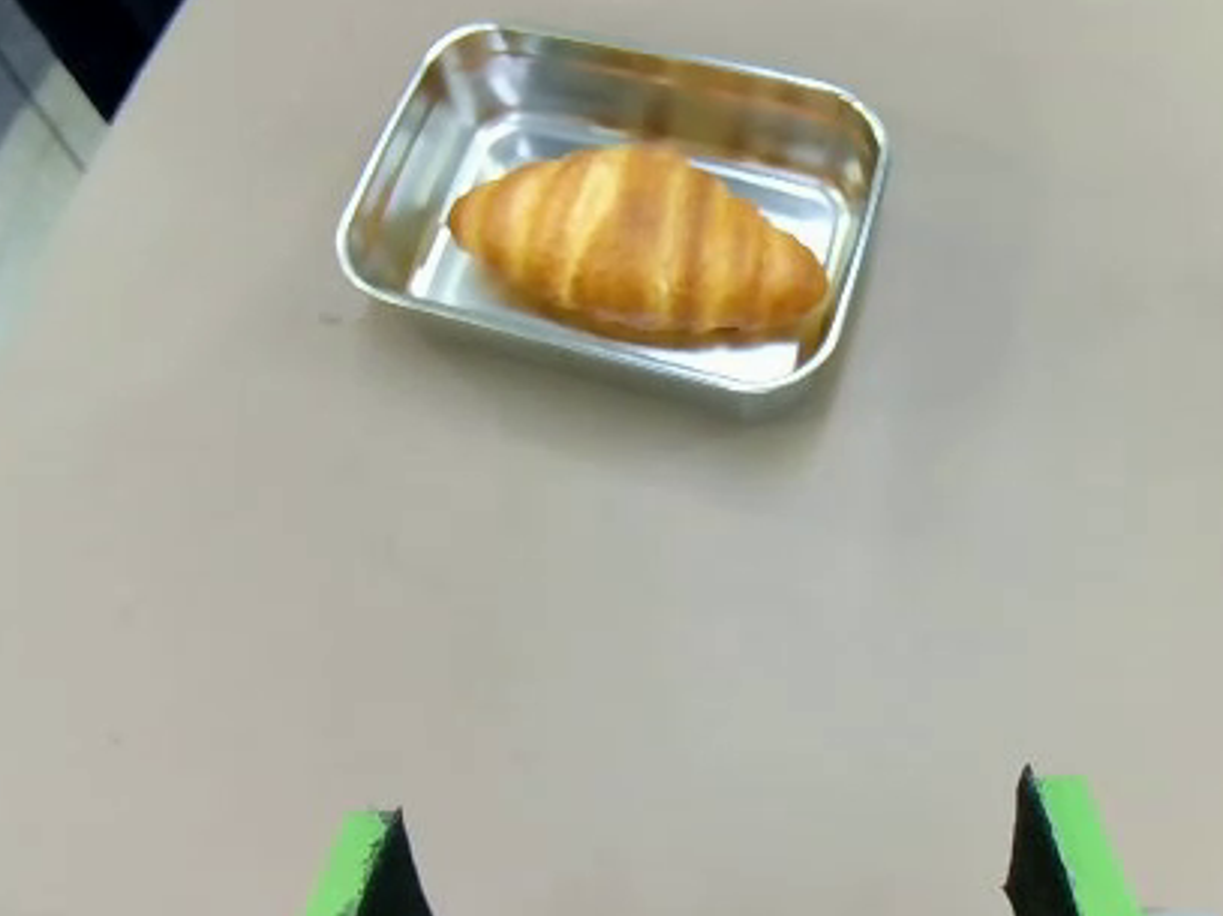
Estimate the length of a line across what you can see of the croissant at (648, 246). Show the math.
Actual span ≈ 13.4 cm
Endpoints: (461, 246), (809, 246)
Apparent span = 809 − 461 = 348 px
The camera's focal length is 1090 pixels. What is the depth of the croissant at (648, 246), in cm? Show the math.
Depth = focal length × actual span ÷ apparent span = 1090 × 13.4 ÷ 348 = 42.0 cm
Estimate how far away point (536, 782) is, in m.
0.38
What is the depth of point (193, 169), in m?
0.46
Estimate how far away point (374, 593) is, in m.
0.40
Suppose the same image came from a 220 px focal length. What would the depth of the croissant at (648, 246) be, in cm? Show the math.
Depth = focal length × actual span ÷ apparent span = 220 × 13.4 ÷ 348 = 8.5 cm
